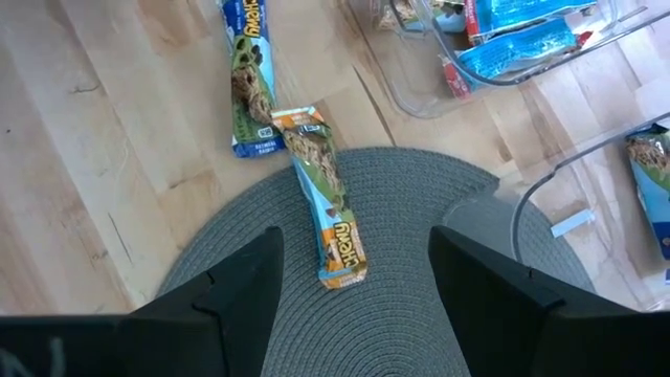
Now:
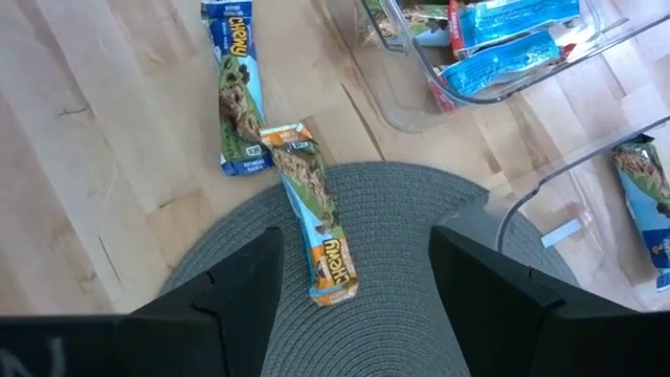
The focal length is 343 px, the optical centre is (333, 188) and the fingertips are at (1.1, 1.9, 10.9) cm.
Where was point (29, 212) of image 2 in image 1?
[40, 187]
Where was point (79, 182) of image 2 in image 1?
[89, 161]
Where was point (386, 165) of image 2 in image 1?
[397, 151]
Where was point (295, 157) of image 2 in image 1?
[307, 140]
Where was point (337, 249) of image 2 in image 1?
[347, 233]
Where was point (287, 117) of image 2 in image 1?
[299, 100]
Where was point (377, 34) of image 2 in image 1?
[394, 15]
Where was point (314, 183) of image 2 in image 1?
[325, 166]
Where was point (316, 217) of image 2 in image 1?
[327, 200]
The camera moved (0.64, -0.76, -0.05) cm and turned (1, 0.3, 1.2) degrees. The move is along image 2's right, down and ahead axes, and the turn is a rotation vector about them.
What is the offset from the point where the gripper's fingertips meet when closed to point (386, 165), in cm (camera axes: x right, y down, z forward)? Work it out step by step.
In image 1: (397, 151)
Lens distortion: small
Without the rotation = (397, 151) rotated by (-1, -0.3, -1.2) degrees = (394, 156)
Parallax in y = 156 - 165 = -9 px, too small to triangulate
Estimated depth ≈ 27.2 cm
Right of the camera = (x - centre x) · depth / focal length = (386 - 333) · 27.2 / 343 = 4.2 cm
Down from the camera = (y - centre y) · depth / focal length = (165 - 188) · 27.2 / 343 = -1.8 cm
From the fingertips = (right, down, depth) - fingertips = (4.2, -1.8, 27.2) - (1.1, 1.9, 10.9) = (3.1, -3.7, 16.3) cm
Would closing now pinch that exact spot? no
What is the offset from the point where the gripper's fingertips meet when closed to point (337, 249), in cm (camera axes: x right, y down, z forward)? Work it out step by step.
In image 1: (347, 233)
Lens distortion: small, but the shift is too small to rely on once the turn is undone
Estimated depth ≈ 24.2 cm
Right of the camera = (x - centre x) · depth / focal length = (337 - 333) · 24.2 / 343 = 0.3 cm
Down from the camera = (y - centre y) · depth / focal length = (249 - 188) · 24.2 / 343 = 4.3 cm
From the fingertips = (right, down, depth) - fingertips = (0.3, 4.3, 24.2) - (1.1, 1.9, 10.9) = (-0.8, 2.4, 13.3) cm
Would closing now pinch that exact spot? no
